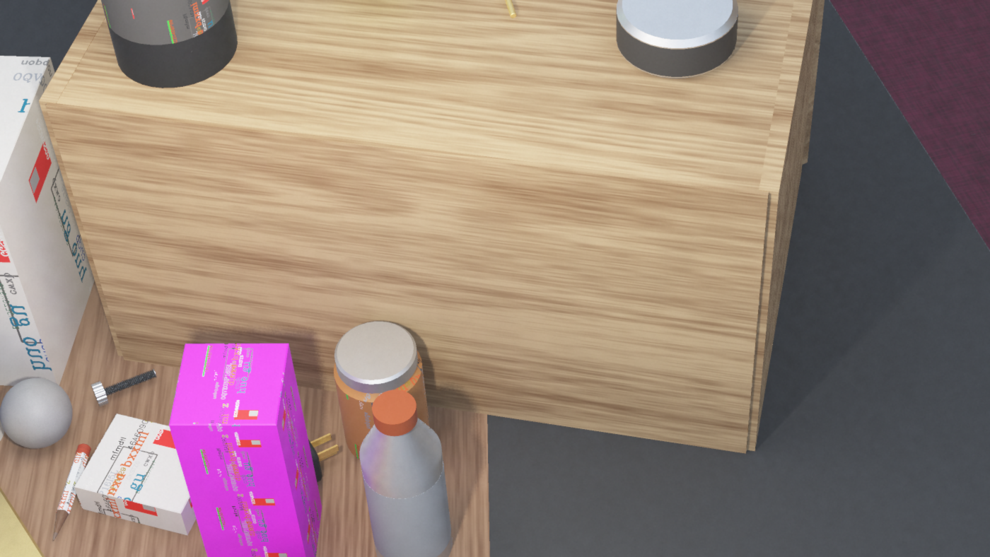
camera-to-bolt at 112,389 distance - 1.45 metres
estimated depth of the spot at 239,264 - 1.36 metres
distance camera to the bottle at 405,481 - 1.25 metres
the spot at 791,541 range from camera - 1.34 metres
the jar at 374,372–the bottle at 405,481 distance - 0.11 metres
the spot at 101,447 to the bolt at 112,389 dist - 0.07 metres
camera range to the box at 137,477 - 1.37 metres
